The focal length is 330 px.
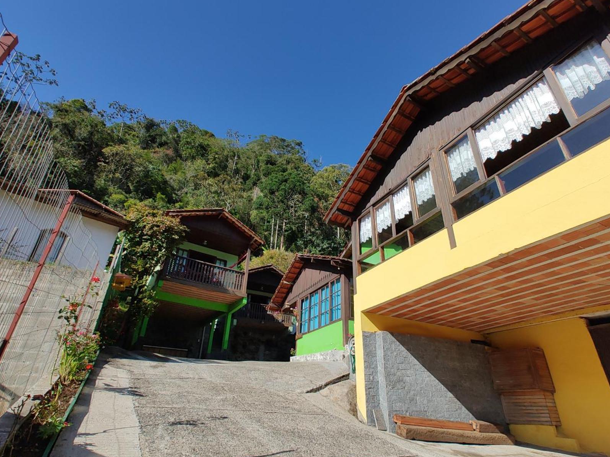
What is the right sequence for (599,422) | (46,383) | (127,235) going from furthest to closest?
(127,235)
(599,422)
(46,383)

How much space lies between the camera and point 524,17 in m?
4.81

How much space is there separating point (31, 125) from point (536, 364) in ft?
28.9

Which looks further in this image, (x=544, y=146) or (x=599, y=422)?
(x=599, y=422)

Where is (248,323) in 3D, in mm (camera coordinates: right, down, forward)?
(-3015, 5192, 17759)

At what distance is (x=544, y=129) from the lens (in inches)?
190

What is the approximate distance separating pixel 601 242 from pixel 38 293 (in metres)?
7.05

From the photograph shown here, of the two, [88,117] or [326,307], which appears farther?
[88,117]

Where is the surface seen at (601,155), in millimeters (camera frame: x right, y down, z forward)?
(3308, -807, 3519)

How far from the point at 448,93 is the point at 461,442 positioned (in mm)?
6776

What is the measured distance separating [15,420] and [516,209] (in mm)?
5687

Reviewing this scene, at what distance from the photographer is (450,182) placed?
5.62 meters

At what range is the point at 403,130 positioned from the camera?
7.33m

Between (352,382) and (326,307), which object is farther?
(326,307)

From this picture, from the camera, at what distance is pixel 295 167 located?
148 ft

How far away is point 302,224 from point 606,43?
30.6 m

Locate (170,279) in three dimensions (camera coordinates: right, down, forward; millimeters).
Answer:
(-4986, 1935, 12500)

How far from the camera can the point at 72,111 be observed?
96.5 ft

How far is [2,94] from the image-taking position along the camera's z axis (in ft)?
6.96

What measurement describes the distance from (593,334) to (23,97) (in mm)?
9160

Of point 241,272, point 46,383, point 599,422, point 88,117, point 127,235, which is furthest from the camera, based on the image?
point 88,117

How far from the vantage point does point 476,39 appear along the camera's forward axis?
5.45m

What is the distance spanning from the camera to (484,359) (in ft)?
24.4
